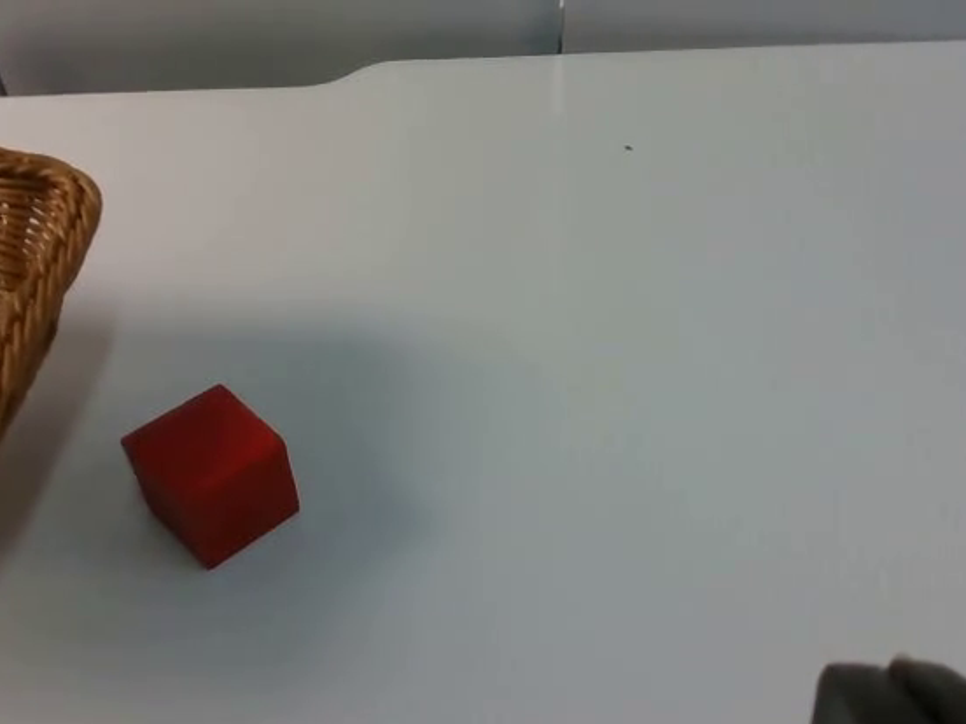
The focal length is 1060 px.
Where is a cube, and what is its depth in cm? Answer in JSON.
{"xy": [210, 474], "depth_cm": 44.1}
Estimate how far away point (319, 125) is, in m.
0.72
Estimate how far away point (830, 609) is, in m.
0.45
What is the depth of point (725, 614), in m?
0.45
